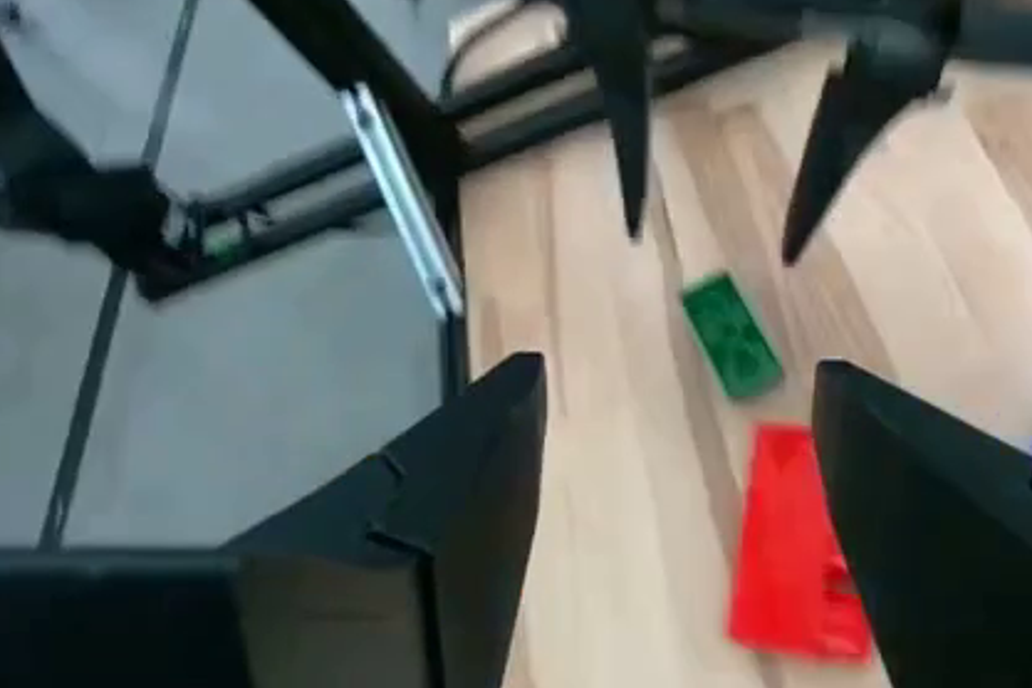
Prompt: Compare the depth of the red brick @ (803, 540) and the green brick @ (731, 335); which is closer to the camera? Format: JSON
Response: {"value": "red brick"}

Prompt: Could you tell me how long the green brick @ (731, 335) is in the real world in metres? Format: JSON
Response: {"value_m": 0.069}

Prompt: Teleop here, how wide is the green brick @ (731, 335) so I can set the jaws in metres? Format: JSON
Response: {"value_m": 0.032}

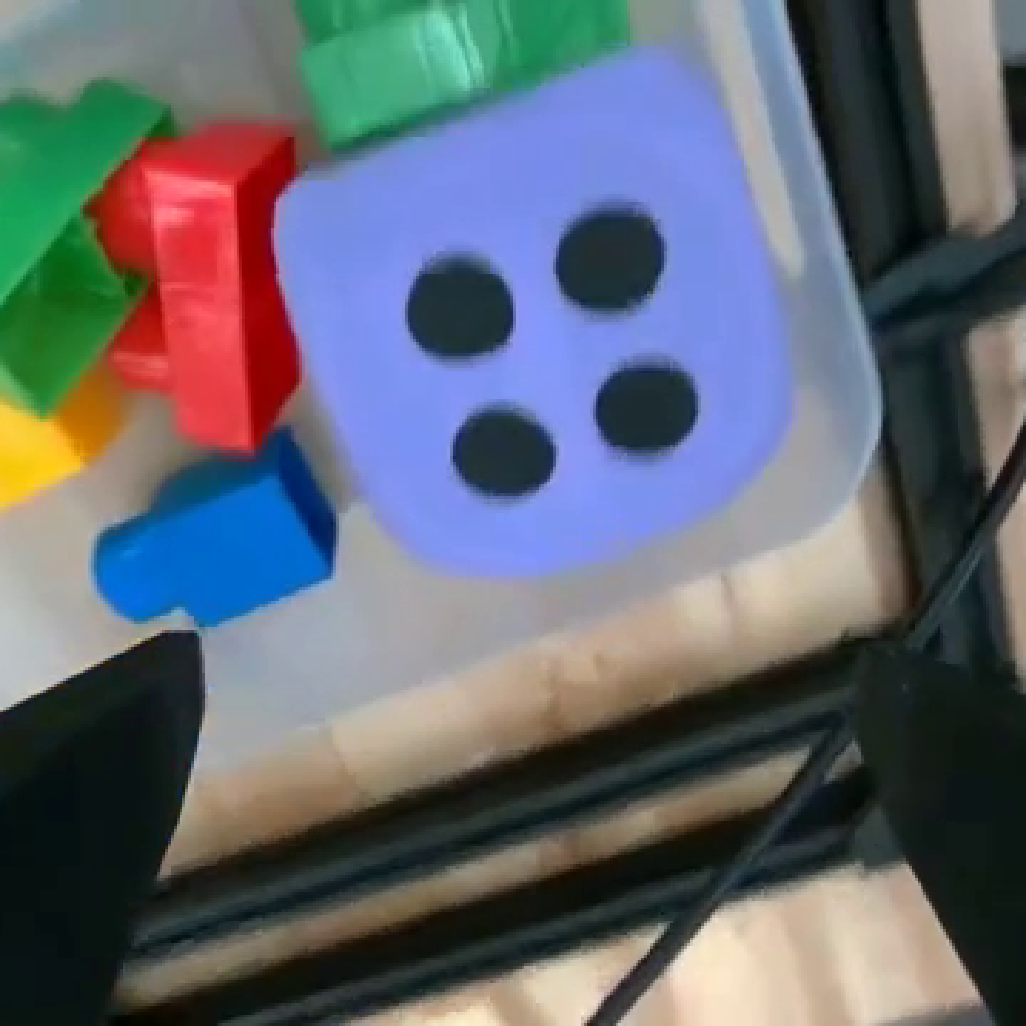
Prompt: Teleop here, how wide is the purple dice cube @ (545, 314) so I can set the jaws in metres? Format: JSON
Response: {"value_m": 0.076}

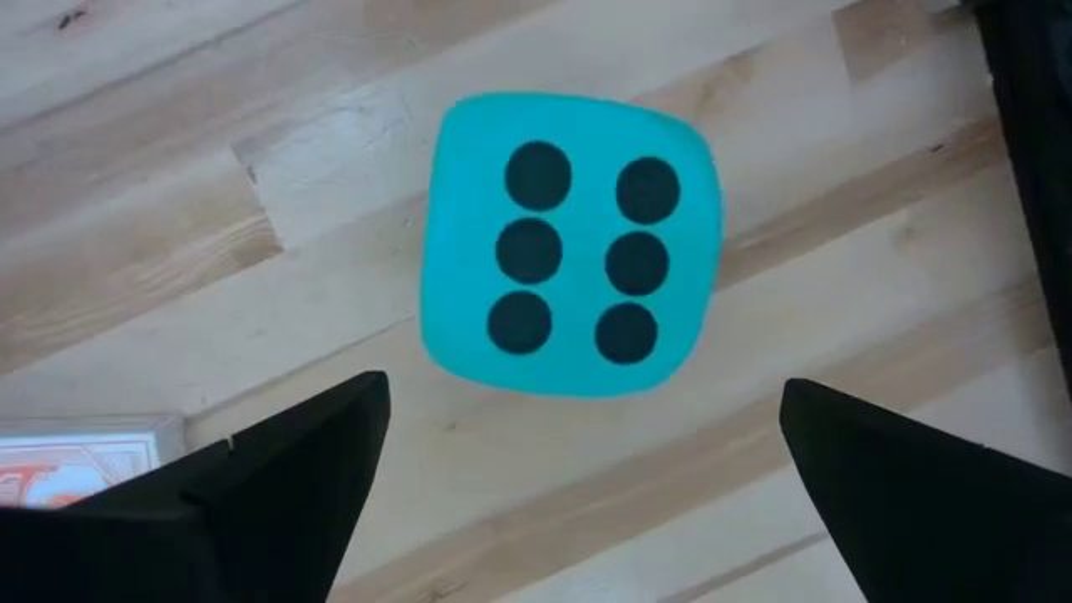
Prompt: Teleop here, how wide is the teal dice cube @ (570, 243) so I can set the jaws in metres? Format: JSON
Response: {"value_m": 0.078}

